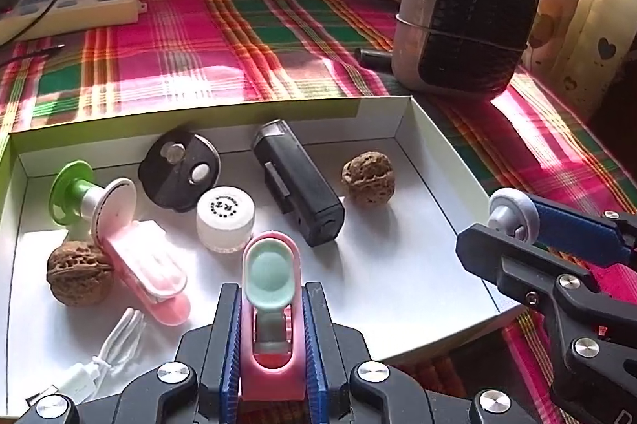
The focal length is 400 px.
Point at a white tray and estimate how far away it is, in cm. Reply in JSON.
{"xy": [426, 136], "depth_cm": 22.4}
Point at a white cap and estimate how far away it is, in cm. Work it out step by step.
Location: (226, 217)
Opposite edges: (225, 186), (225, 254)
Size in the image = 254 - 186 = 68 px
Real size ≈ 3.2 cm
Depth = focal length · real size / size in the image = 400 · 3.2 / 68 = 18.8 cm
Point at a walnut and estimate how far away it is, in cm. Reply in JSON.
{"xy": [78, 272], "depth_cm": 14.4}
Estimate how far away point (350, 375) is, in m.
0.077
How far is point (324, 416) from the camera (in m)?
0.069
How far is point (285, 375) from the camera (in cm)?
9.5
